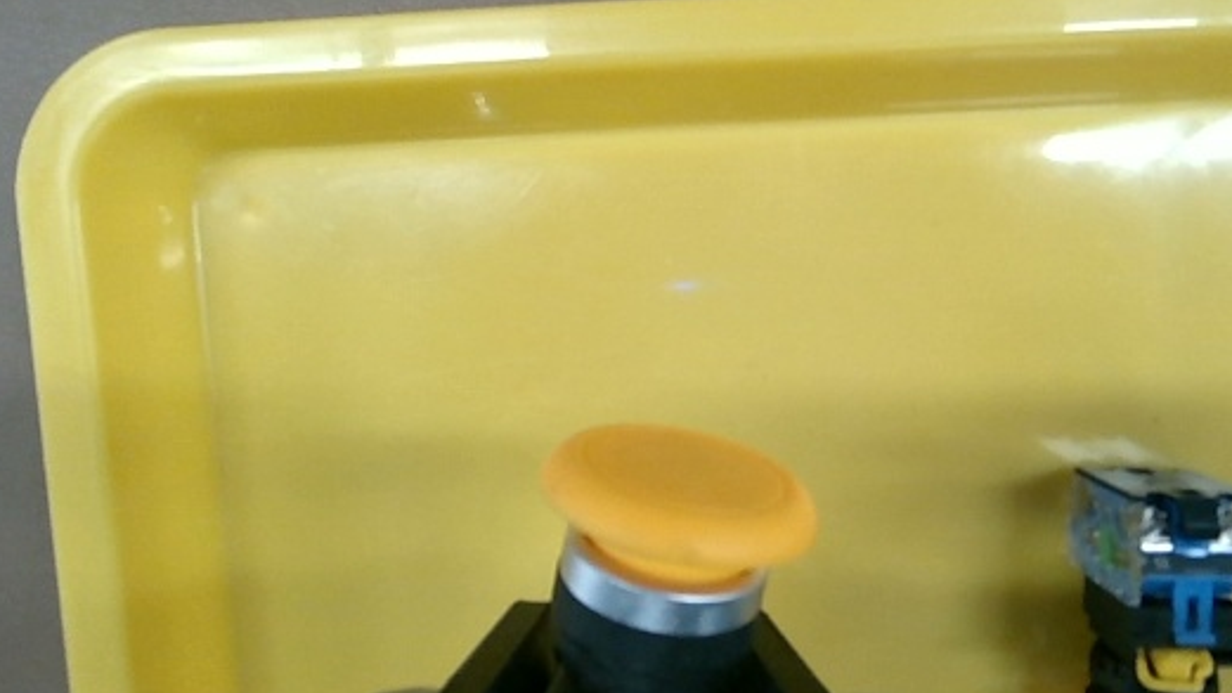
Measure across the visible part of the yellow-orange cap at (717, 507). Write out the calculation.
Actual size ≈ 3.7 cm
Edge pixels: (556, 507), (814, 507)
Size in the image = 814 - 556 = 258 px
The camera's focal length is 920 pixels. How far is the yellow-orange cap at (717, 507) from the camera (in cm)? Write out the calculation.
Depth = focal length · actual size / size in the image = 920 · 3.7 / 258 = 13.2 cm
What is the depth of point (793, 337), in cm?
22.9
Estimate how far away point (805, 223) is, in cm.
22.7
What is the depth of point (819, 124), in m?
0.225
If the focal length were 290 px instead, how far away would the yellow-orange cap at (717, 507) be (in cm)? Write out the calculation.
Depth = focal length · actual size / size in the image = 290 · 3.7 / 258 = 4.2 cm
